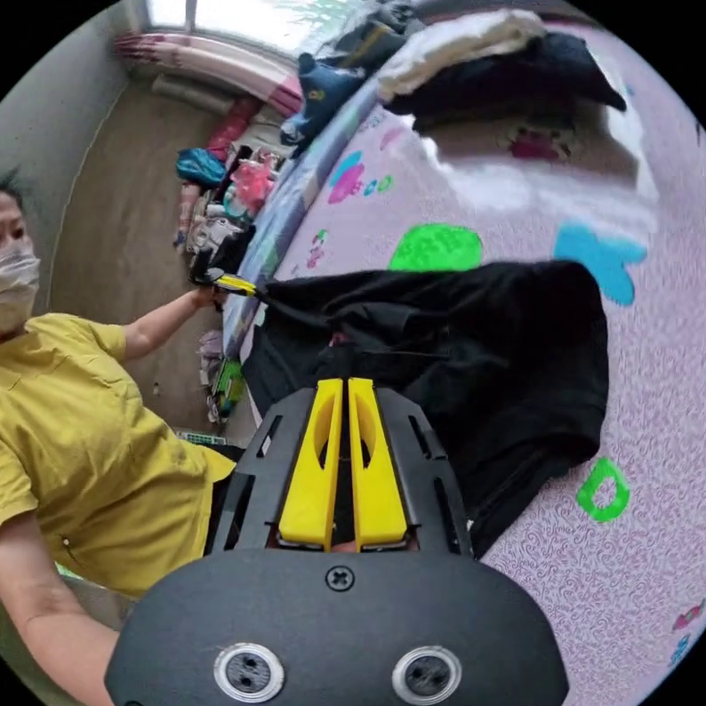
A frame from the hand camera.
Seen from the camera, the surface at (229, 202) lies at a depth of 56.2in.
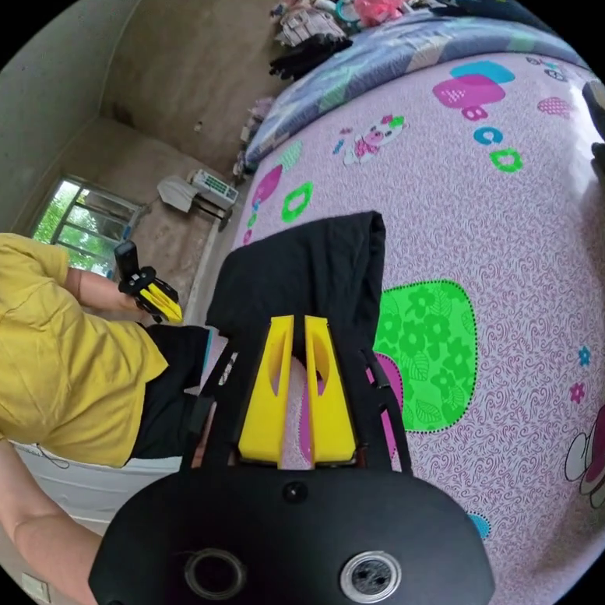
Seen from the camera, the surface at (195, 185) lies at a depth of 91.7in.
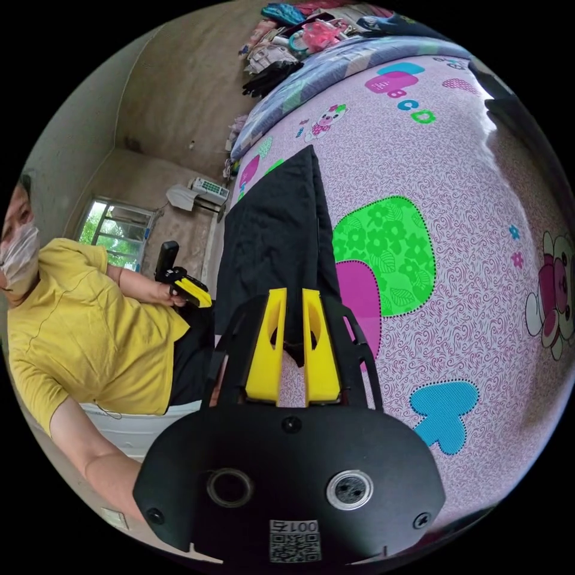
Seen from the camera, the surface at (380, 158) lies at a depth of 6.7in.
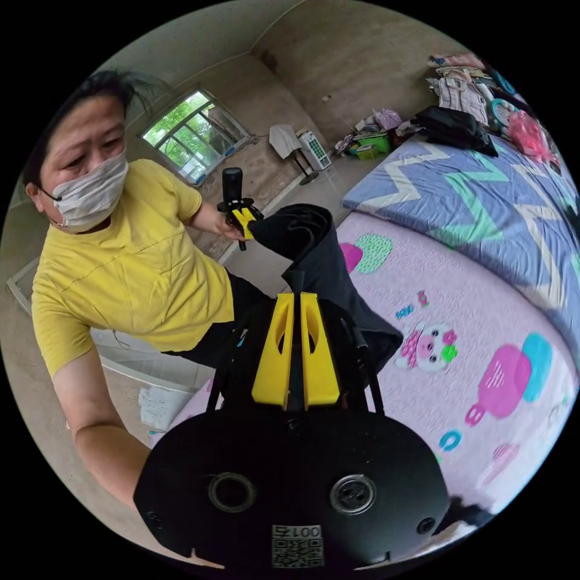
Seen from the camera, the surface at (353, 180) lies at a depth of 67.3in.
